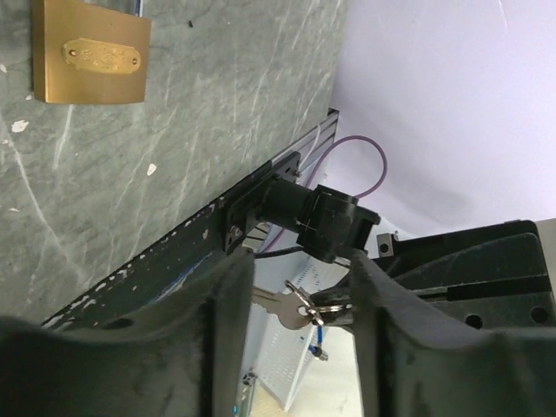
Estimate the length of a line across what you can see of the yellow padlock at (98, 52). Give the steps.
Actual size: about 6.4 cm
Endpoints: (33, 52), (148, 52)
Size in the image = 148 - 33 = 115 px
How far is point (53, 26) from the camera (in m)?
0.175
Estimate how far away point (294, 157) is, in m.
0.570
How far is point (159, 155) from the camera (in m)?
0.297
